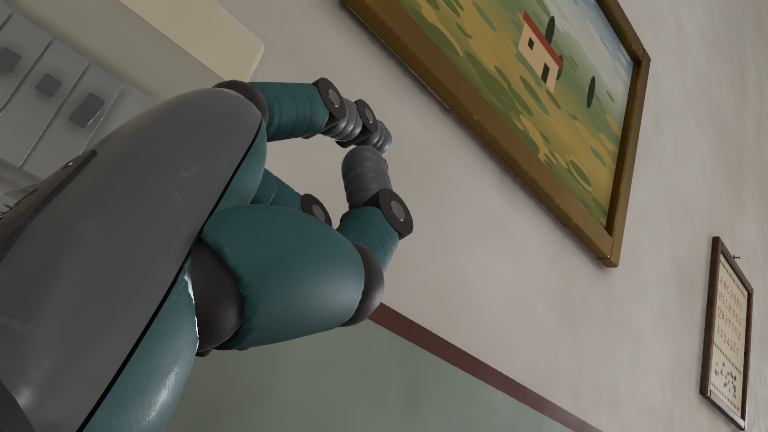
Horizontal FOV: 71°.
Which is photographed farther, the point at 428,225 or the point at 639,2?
the point at 639,2

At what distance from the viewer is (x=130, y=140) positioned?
10.5cm

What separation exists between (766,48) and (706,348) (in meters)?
1.214

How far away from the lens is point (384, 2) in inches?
19.88

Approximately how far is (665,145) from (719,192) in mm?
351

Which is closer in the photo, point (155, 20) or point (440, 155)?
point (155, 20)

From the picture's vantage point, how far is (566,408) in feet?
2.386

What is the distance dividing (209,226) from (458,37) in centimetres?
55.9

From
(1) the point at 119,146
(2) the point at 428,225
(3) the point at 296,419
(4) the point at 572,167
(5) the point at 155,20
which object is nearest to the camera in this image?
(1) the point at 119,146

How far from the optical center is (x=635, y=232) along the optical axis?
92.8cm

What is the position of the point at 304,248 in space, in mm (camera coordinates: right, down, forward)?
(-16, 7, 107)

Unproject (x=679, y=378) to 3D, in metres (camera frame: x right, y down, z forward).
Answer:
(0.564, 0.310, 1.023)

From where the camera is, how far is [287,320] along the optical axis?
0.106 metres

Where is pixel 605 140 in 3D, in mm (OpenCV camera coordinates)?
(353, -120, 853)

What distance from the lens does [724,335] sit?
1212 millimetres

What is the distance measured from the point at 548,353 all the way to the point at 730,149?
1.022 m

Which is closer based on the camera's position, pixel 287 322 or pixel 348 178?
pixel 287 322

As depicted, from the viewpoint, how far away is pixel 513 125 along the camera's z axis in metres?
0.672

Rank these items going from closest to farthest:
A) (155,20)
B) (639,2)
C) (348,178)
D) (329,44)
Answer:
(348,178) → (155,20) → (329,44) → (639,2)

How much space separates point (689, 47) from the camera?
1208 millimetres

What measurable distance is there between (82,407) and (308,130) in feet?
0.370

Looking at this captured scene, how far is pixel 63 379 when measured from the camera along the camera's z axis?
6.8 centimetres

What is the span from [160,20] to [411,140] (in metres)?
0.295
